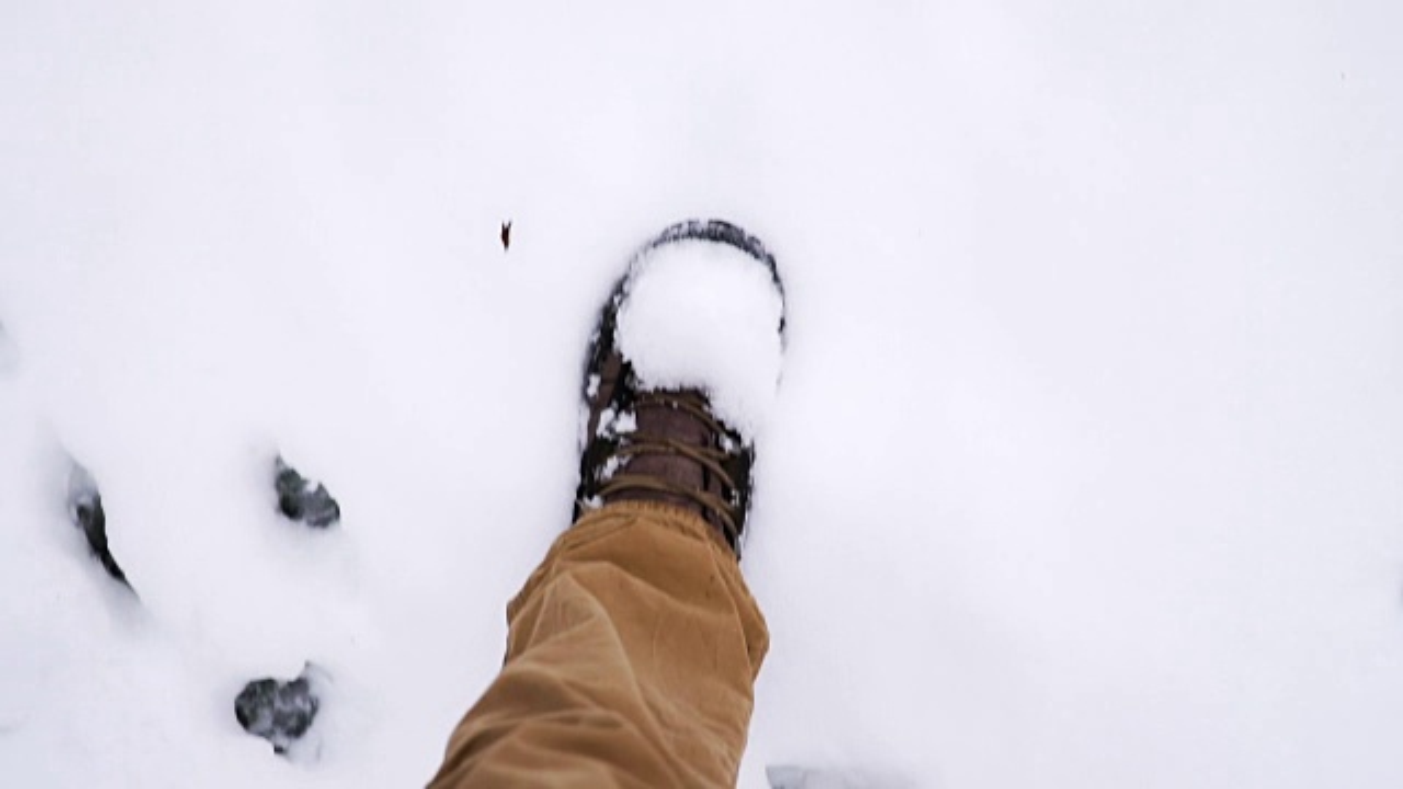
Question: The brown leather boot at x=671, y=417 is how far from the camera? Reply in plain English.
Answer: The picture puts the brown leather boot at x=671, y=417 at a depth of 89.0cm.

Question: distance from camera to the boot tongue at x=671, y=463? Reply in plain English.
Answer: Seen from the camera, the boot tongue at x=671, y=463 lies at a depth of 87.5cm.

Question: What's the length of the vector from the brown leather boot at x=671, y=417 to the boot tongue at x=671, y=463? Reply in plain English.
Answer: The real-world distance between the brown leather boot at x=671, y=417 and the boot tongue at x=671, y=463 is approximately 3.1cm.

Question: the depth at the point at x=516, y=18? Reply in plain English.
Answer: The point at x=516, y=18 has a depth from the camera of 85.5cm.

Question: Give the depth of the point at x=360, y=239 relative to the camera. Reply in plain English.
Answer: Relative to the camera, the point at x=360, y=239 sits at a depth of 84.2cm.

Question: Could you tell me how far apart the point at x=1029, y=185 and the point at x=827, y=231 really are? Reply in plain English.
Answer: The Euclidean distance from the point at x=1029, y=185 to the point at x=827, y=231 measures 12.1cm.

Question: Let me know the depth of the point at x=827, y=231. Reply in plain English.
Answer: Seen from the camera, the point at x=827, y=231 lies at a depth of 86.9cm.

